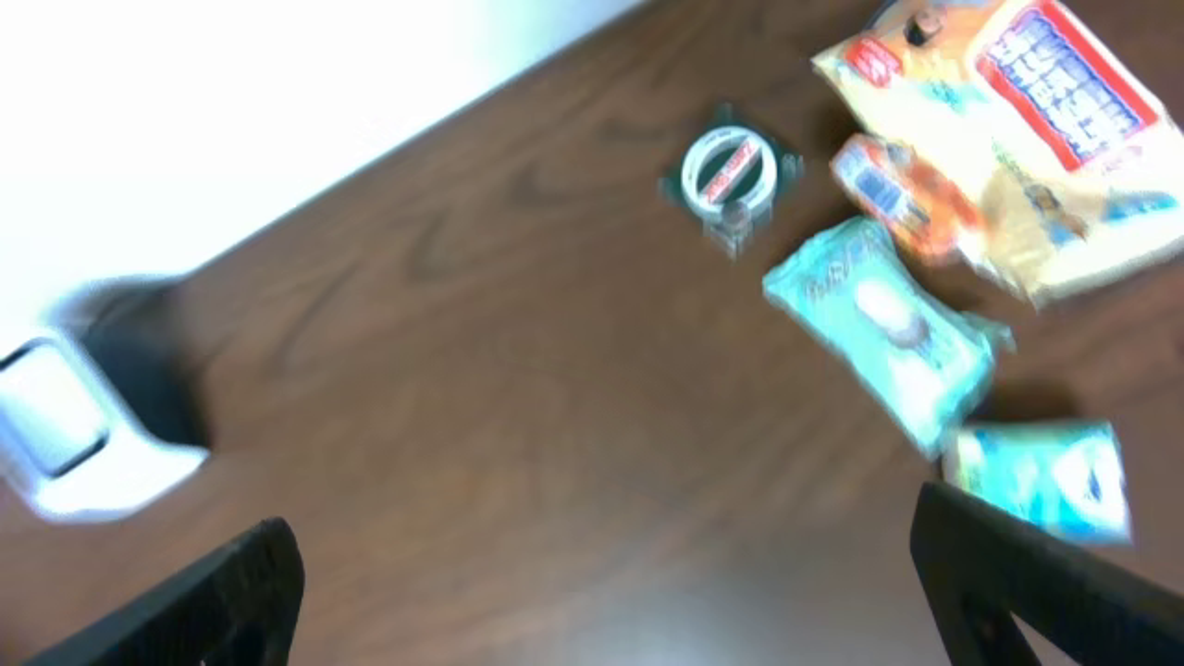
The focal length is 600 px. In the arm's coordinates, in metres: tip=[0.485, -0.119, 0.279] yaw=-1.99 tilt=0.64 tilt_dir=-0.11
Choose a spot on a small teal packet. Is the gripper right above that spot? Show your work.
Small teal packet: pixel (914, 348)
Where the gripper would land: (693, 468)
Gap right in the picture ≈ 0.124 m
Gap up in the picture ≈ 0.066 m
Picture right, in the arm's axes = (cos(yaw), sin(yaw)) = (cos(-1.99), sin(-1.99)) = (-0.407, -0.913)
Picture up, in the arm's axes = (-sin(yaw), cos(yaw)) = (0.913, -0.407)
Move = gap right × picture right + gap up × picture up = 0.124 × (-0.407, -0.913) + 0.066 × (0.913, -0.407) = (0.010, -0.140) m
Target = tip + move = (0.485, -0.119) + (0.010, -0.140) = (0.495, -0.259) m
Distance to move = √(0.010² + (-0.140)²) = 0.140 m
Lined up (within 0.02 m)? 0.140 ≥ 0.02, so no
